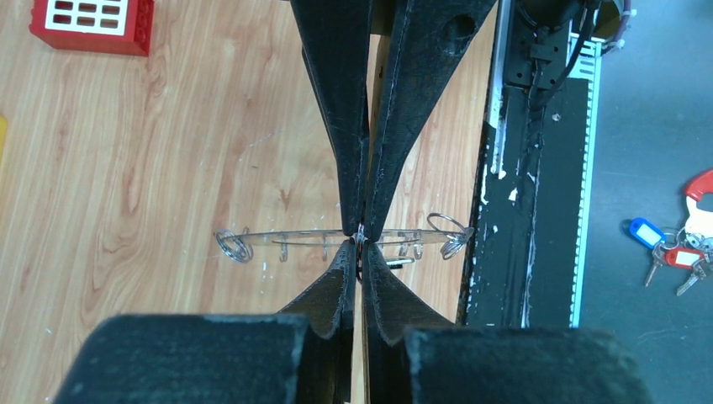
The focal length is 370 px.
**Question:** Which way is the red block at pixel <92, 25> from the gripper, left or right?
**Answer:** Left

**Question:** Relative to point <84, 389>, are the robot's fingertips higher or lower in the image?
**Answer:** Higher

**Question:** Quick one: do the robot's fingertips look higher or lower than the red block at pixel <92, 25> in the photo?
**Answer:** Lower

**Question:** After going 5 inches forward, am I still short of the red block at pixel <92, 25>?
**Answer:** Yes

